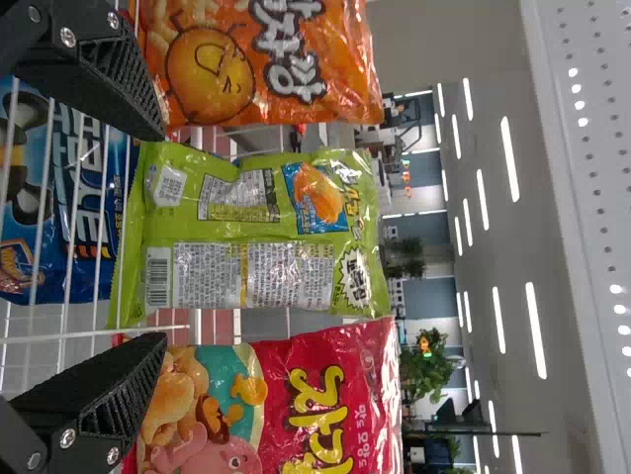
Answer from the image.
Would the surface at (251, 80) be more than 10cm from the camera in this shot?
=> yes
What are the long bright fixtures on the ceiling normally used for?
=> lighting the room
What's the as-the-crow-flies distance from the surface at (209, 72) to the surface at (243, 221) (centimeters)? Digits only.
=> 13.4
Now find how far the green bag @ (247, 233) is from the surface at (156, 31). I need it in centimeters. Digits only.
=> 20.2
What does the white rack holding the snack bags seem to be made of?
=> It seems to be made of thin metal wire with a white finish.
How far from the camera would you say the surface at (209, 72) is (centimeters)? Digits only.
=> 33.6
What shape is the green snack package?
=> roughly rectangular
